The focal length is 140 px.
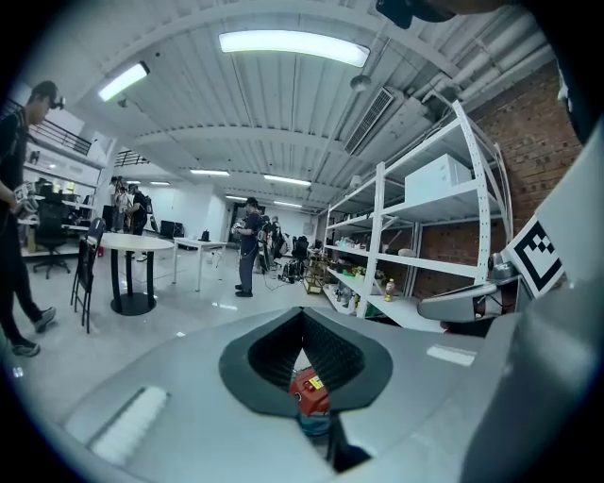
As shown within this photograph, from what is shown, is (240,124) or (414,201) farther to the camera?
(240,124)

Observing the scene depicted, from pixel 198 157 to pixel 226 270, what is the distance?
10.281 ft

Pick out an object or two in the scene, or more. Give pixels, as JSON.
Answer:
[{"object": "vacuum cleaner", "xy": [309, 391]}]

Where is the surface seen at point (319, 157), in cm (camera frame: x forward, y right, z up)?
(293.0, 39.4, 184.4)

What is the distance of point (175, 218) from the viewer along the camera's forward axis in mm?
4152

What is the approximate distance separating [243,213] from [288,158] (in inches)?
108.94

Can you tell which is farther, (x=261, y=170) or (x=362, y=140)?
(x=261, y=170)

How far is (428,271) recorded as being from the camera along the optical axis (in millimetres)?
1194

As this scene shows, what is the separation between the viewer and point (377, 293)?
1.314 meters

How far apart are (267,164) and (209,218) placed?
2.738 meters

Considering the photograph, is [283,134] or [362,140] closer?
[362,140]

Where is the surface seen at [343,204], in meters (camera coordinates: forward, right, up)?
(2.614, 0.801, 0.666)

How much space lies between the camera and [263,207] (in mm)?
5338

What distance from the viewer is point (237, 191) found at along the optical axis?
4979 mm

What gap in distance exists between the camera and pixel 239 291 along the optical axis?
2111mm

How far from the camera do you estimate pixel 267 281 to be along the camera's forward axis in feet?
10.220

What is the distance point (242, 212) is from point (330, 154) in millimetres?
3652

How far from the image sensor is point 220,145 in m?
2.630
